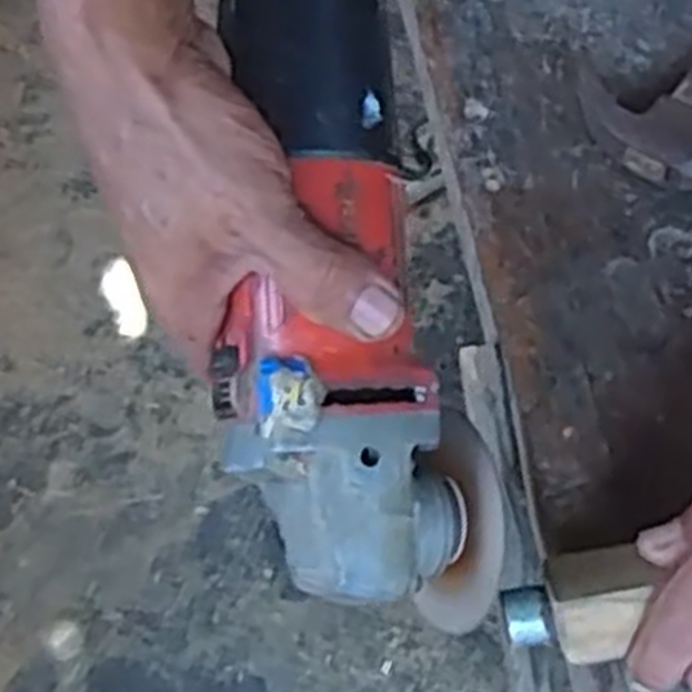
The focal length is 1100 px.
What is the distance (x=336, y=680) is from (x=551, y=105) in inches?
20.55

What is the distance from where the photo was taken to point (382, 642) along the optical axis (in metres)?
0.878

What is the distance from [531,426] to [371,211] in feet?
0.422

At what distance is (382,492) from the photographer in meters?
0.356

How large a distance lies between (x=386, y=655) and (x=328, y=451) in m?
0.564

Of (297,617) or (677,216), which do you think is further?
(297,617)

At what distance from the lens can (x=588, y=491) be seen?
427 millimetres

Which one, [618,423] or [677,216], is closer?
[618,423]

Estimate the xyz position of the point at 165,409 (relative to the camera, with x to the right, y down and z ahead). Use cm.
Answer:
(-15.6, 5.5, 99.9)

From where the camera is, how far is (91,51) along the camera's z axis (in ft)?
1.090

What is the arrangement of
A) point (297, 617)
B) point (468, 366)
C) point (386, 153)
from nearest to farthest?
point (386, 153) < point (468, 366) < point (297, 617)

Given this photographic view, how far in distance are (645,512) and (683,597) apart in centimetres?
7.1

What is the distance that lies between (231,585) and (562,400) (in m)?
0.530

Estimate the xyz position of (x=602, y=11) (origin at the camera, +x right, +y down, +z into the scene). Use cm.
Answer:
(13.4, -17.5, 55.5)

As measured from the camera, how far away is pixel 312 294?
0.340 meters

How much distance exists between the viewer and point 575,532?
0.422m

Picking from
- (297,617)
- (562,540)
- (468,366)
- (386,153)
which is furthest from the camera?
(297,617)

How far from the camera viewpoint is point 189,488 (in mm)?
953

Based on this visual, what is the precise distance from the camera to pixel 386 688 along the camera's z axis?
86.2 cm

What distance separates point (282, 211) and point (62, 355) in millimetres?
738

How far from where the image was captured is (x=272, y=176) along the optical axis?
1.111 feet

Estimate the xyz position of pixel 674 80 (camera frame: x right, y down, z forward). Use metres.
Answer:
(0.163, -0.132, 0.526)
